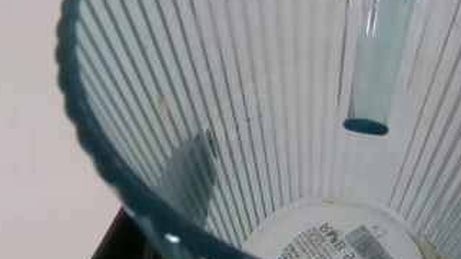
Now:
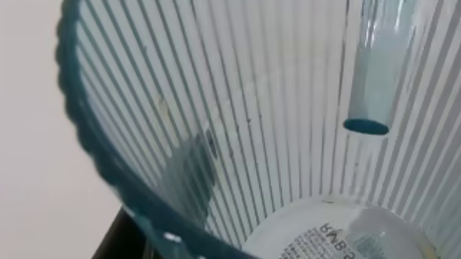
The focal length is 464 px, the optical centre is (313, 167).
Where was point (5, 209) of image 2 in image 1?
out of view
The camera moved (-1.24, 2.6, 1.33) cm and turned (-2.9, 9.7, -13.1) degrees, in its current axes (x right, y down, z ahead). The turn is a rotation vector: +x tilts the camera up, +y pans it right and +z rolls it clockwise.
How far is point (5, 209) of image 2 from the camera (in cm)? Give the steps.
Same point in image 1: out of view, so can't triangulate
Depth ~ 29.6 cm
